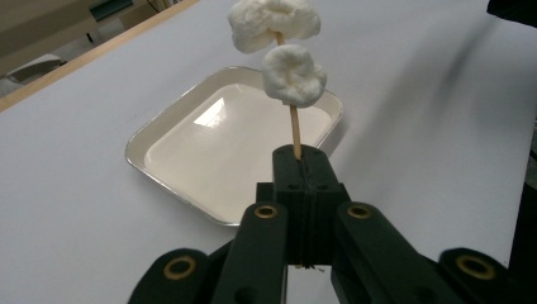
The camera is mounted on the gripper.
**Do you know how wide the white marshmallow at column 293, row 76 is? Answer in a sentence.**
Side to side, the width of the white marshmallow at column 293, row 76 is about 2.3 cm.

**Measure the straight-line distance from the wooden skewer at column 296, row 148 to the white marshmallow at column 293, row 76. Answer in a sentence.**
The 3D distance between the wooden skewer at column 296, row 148 and the white marshmallow at column 293, row 76 comes to 3.0 cm.

